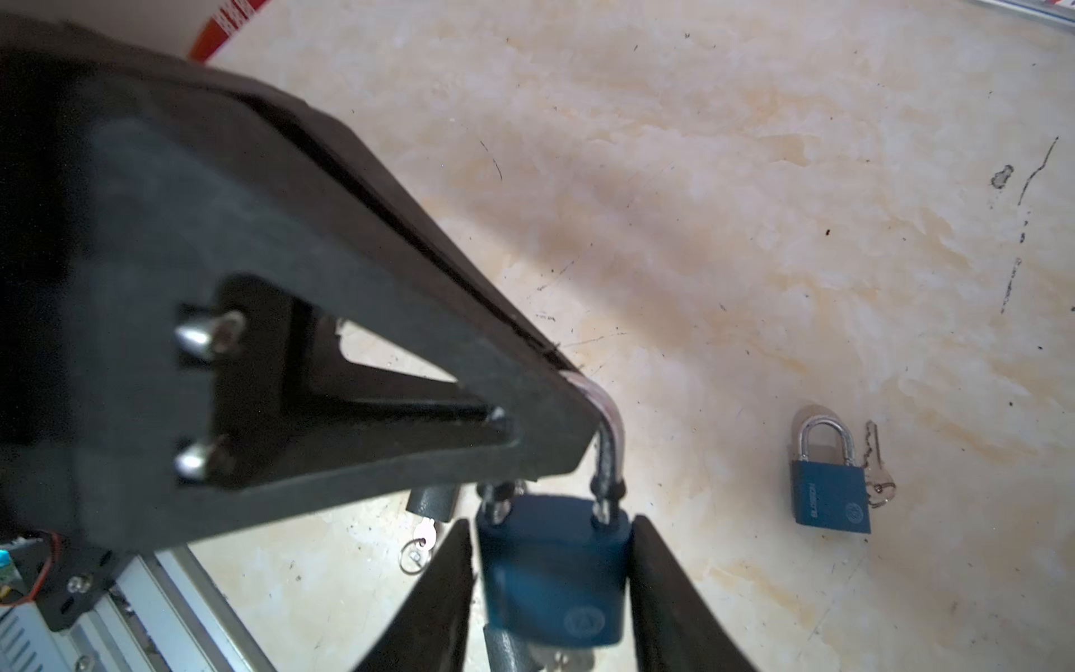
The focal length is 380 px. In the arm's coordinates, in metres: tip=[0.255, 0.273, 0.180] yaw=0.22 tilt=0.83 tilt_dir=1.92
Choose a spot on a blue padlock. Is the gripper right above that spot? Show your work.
Blue padlock: pixel (556, 576)
Going straight down, the gripper lands at: (540, 543)
Offset right in the image ≈ 0.005 m
Offset up in the image ≈ -0.004 m
Image right, in the arm's axes = (cos(yaw), sin(yaw)) = (cos(0.22), sin(0.22)) = (0.976, 0.218)
Image up, in the arm's axes = (-sin(yaw), cos(yaw)) = (-0.218, 0.976)
Move = offset right × image right + offset up × image up = 0.005 × (0.976, 0.218) + (-0.004) × (-0.218, 0.976) = (0.006, -0.003) m
Target = tip + move = (0.255, 0.273) + (0.006, -0.003) = (0.261, 0.270) m
Distance to move = √(0.006² + (-0.003)²) = 0.007 m
Lined up (within 0.02 m)? 0.007 < 0.02, so yes
